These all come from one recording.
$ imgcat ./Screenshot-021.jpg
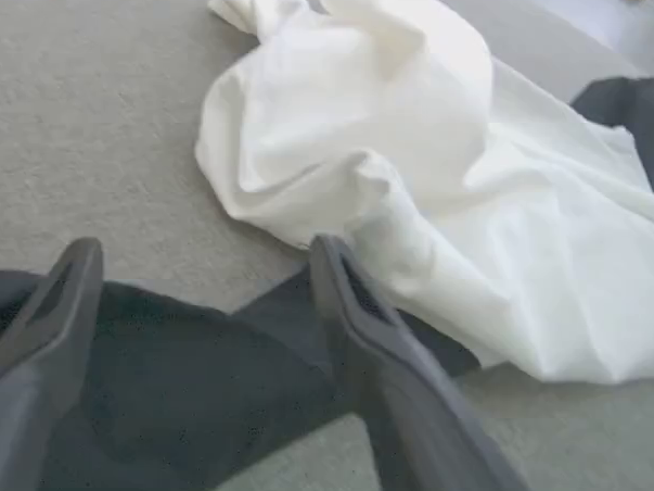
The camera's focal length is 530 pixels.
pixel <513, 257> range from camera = 0.23 metres
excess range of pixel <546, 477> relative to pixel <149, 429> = 0.06 metres
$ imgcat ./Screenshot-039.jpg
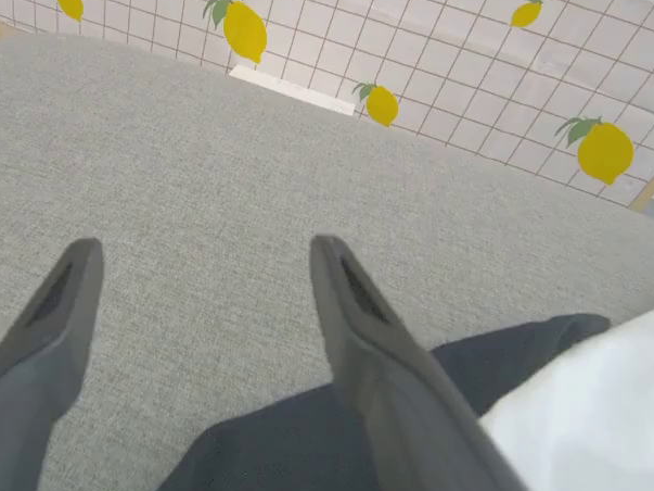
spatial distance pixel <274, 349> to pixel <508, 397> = 0.09 metres
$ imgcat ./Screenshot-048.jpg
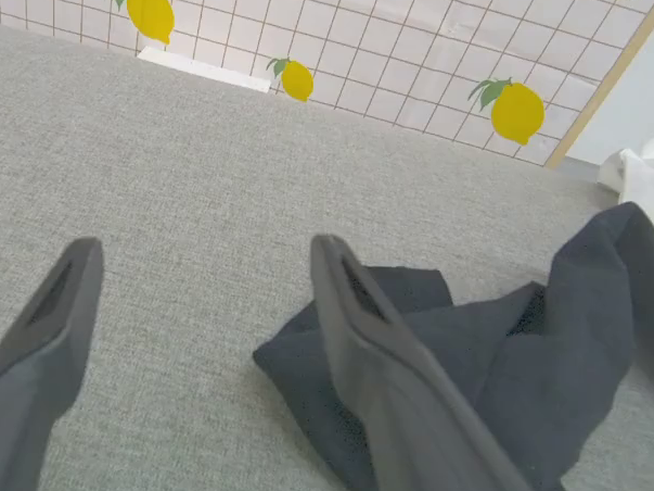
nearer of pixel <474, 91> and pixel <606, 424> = pixel <606, 424>
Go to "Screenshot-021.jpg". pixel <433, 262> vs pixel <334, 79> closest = pixel <433, 262>
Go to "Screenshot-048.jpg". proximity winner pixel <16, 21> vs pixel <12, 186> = pixel <12, 186>
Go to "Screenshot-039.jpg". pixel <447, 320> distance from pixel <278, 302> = 0.08 metres
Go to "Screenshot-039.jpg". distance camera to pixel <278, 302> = 0.24 metres
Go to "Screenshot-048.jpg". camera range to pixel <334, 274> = 0.10 metres
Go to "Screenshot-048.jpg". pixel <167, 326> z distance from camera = 0.18 metres
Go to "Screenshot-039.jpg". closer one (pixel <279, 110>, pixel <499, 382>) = pixel <499, 382>
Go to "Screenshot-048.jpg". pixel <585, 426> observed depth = 0.21 metres
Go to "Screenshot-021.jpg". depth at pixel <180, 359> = 0.17 metres
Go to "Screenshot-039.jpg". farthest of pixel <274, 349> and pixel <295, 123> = pixel <295, 123>
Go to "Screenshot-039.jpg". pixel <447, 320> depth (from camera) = 0.27 metres
